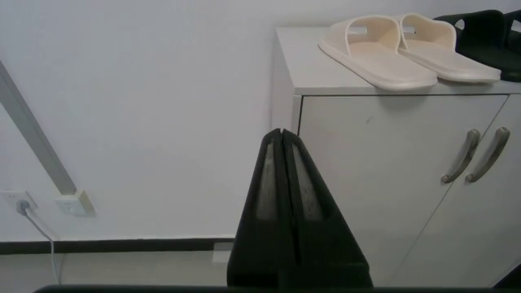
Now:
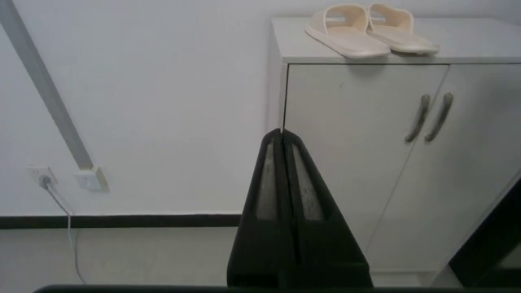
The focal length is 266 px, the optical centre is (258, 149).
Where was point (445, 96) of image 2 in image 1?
[498, 131]
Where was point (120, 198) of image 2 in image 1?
[108, 223]
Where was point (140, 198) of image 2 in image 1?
[130, 222]
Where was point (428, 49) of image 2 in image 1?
[487, 78]
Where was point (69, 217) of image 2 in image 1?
[52, 243]
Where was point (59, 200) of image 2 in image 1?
[39, 226]
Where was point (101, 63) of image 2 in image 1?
[79, 79]
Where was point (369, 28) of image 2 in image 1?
[401, 45]
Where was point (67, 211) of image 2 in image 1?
[49, 236]
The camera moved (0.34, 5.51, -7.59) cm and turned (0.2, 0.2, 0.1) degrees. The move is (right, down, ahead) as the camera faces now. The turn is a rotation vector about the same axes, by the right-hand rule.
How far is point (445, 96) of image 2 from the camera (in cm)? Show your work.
Same point in image 1: (498, 131)
Lens distortion: too large to triangulate
Depth ≈ 36.6 cm
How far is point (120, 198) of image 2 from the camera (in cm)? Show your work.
Same point in image 1: (108, 223)
Lens distortion: small
With the camera's turn undone = (108, 223) rotated by (-0.2, -0.2, -0.1) degrees = (107, 224)
Parallax in y = 224 - 198 = 26 px
Pixels from centre = 224 - 149 = 75 px
Depth = (focal length * move down - pixels from centre * move ahead) / parallax = (266 * 5.51 - 75 * (-7.59)) / 26 = (1465.66 - (-569.25)) / 26 = 2034.91 / 26 = 78.3 cm
